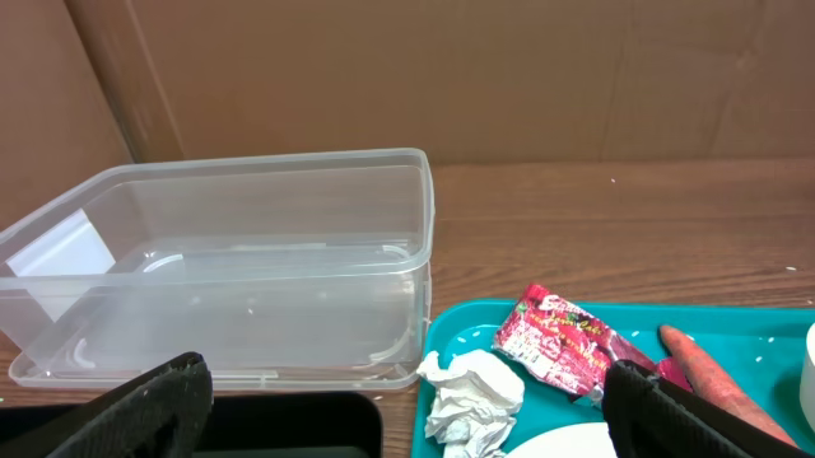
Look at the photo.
Horizontally in the image, the crinkled red snack wrapper at pixel (553,336) is, relative to the tray at pixel (751,337), to the left.
Moving the tray at pixel (751,337) over to the white tissue at pixel (479,387) requires a horizontal shift in the frame to the left.
The orange carrot at pixel (715,386) is placed, relative to the white tissue at pixel (479,387), to the right in this shot.
